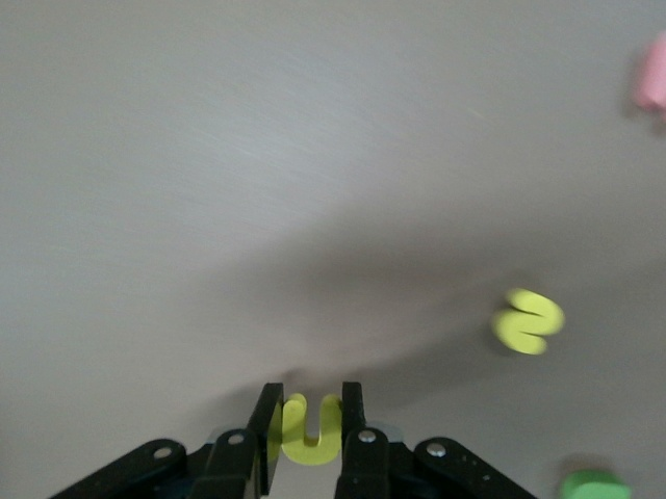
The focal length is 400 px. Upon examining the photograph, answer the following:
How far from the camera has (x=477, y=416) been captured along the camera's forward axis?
0.18 metres

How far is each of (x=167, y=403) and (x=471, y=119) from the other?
180mm

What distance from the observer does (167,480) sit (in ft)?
0.34

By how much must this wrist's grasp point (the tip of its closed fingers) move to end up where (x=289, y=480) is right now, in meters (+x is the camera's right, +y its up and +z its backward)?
(-0.011, -0.041, -0.019)

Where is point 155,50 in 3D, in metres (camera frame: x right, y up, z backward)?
(-0.074, 0.083, -0.163)

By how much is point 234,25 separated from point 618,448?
245 millimetres

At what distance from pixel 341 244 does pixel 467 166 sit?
61 millimetres

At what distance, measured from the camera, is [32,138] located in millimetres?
168

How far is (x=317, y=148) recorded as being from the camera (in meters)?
0.17

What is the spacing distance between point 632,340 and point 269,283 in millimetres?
158

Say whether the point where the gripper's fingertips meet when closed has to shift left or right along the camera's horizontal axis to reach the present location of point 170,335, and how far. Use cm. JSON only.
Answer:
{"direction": "left", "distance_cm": 6.3}

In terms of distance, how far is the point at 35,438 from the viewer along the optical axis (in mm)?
184

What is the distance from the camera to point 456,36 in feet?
0.52

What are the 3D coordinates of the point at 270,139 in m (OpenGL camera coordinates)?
(-0.027, 0.047, -0.166)

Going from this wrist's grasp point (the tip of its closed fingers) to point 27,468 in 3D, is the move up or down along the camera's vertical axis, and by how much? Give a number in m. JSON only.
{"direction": "down", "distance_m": 0.037}

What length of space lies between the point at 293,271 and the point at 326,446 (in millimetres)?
70

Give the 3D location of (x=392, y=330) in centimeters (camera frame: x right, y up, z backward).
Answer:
(2.4, -3.3, -17.4)

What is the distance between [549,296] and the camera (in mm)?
171

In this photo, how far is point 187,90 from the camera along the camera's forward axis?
0.16m

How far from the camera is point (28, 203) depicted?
6.75 inches

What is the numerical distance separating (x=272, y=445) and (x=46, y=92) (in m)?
0.17

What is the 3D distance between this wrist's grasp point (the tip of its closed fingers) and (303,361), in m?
0.02
